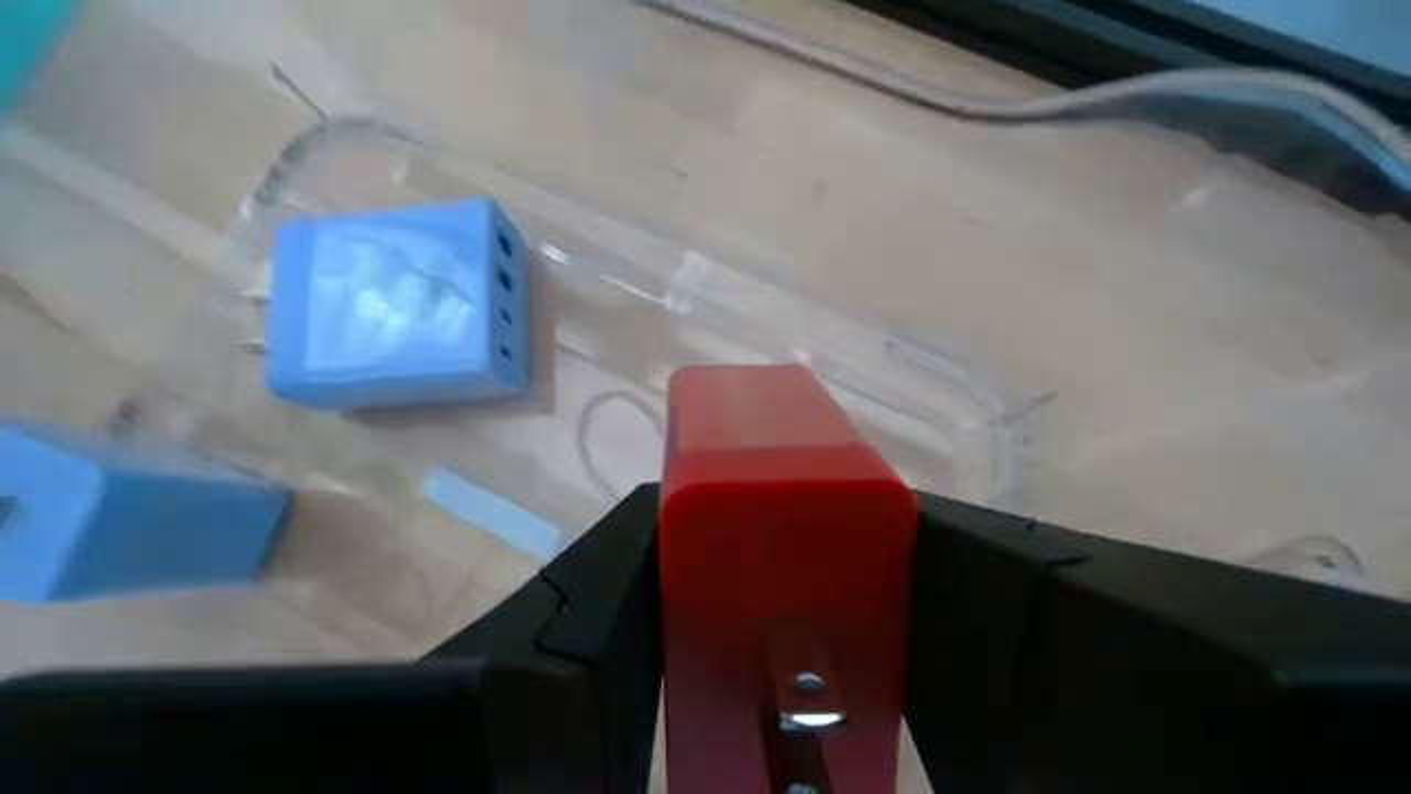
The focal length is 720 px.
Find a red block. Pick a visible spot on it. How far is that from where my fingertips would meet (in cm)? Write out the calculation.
Where the fingertips would meet: pixel (771, 512), depth ~ 10.9 cm
Red block: pixel (785, 497), depth ~ 7.5 cm
Ahead = object depth - fingertip depth = 7.5 - 10.9 = -3.4 cm
Right of the fingertips ~ -0.2 cm
Down from the fingertips ~ -0.7 cm
Total distance = sqrt(ahead**2 + right**2 + down**2) = sqrt((-3.4)**2 + (-0.2)**2 + (-0.7)**2) = 3.5 cm
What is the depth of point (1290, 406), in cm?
17.4
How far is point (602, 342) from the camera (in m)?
0.19
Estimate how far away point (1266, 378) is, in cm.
17.6
